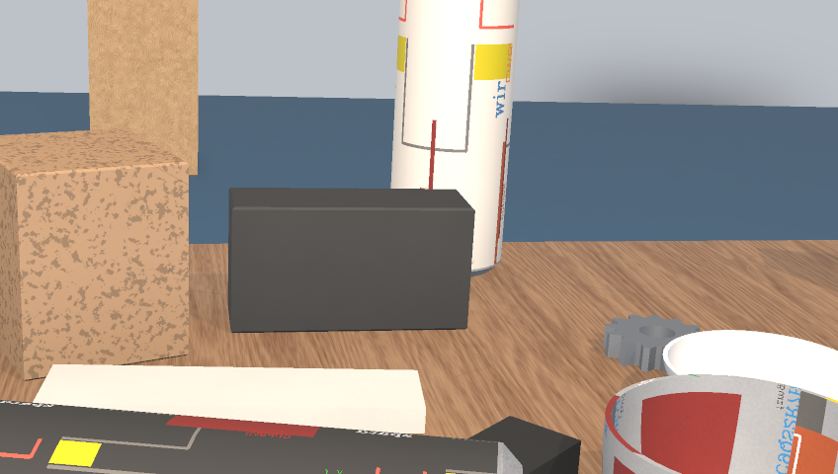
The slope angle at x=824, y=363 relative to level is 63°.
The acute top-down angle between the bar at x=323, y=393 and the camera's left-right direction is 5°.
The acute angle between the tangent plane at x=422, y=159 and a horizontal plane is 90°.
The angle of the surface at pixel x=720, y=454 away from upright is 11°.
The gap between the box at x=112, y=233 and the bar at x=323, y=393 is 0.9cm.
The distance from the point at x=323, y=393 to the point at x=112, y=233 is 9.3cm.
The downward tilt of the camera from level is 16°.
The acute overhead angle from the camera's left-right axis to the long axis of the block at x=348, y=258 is 11°.
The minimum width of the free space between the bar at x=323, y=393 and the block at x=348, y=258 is 5.5cm.
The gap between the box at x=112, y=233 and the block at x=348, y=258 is 2.3cm.
